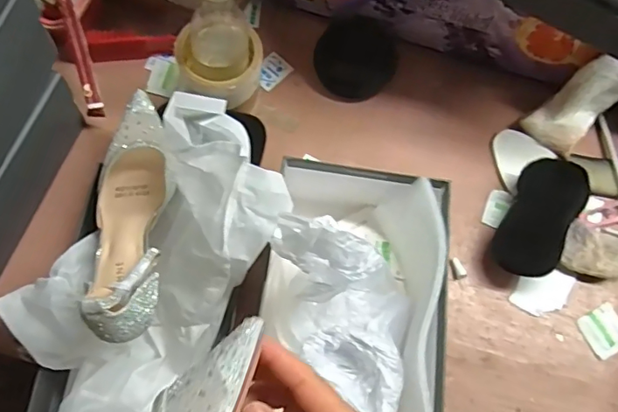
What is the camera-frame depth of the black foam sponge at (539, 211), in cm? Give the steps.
Edge pixels: (567, 160), (515, 275)
Physical span parallel to the image plane ≈ 12.9 cm
Span in pixels = √((567 − 515)² + (275 − 160)²) = 126 px
Focal length ≈ 520 px
Depth = focal length × physical span / span in pixels = 520 × 12.9 / 126 = 53.2 cm
